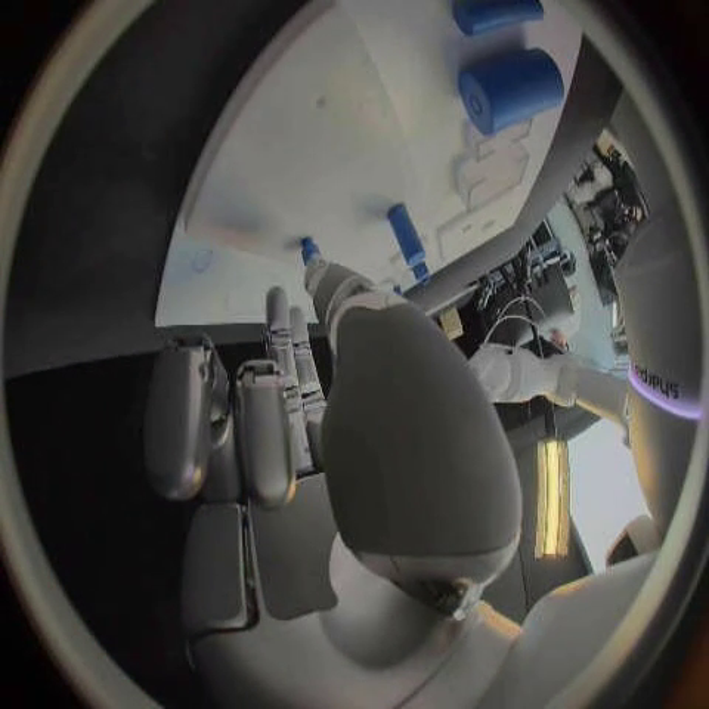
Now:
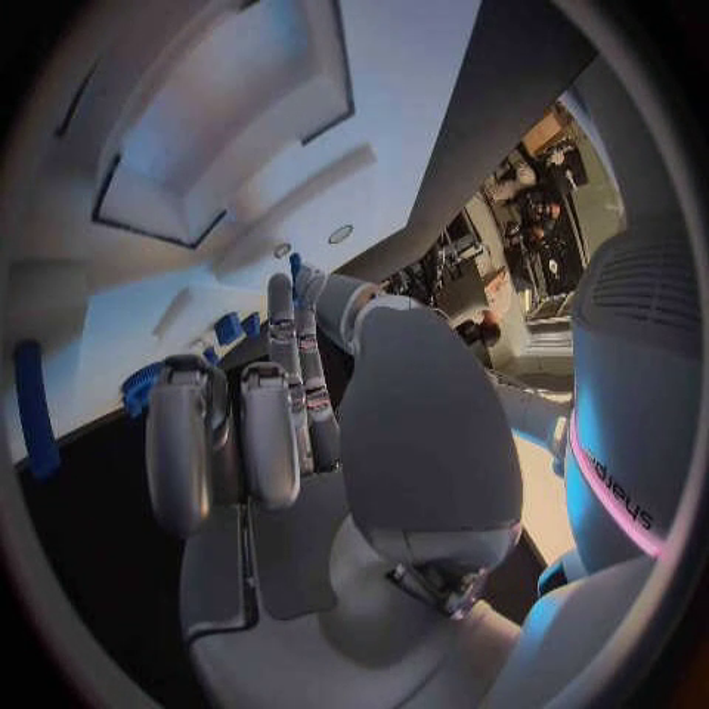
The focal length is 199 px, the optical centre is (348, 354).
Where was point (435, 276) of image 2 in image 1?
[524, 279]
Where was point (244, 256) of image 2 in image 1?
[452, 228]
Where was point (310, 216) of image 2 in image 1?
[481, 215]
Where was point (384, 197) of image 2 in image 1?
[507, 209]
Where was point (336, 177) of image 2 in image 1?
[495, 200]
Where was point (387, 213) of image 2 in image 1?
[505, 218]
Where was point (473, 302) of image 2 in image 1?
[558, 309]
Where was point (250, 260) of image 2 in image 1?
[452, 232]
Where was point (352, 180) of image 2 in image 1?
[499, 201]
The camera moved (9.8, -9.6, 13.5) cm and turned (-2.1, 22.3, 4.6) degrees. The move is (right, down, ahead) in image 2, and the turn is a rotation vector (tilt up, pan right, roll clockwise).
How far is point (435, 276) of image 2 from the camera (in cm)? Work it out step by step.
In image 1: (524, 279)
Lens distortion: too large to triangulate
Depth by eye ≈ 66.3 cm
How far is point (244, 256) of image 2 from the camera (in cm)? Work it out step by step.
In image 1: (452, 228)
Lens distortion: too large to triangulate
Depth by eye ≈ 10.9 cm
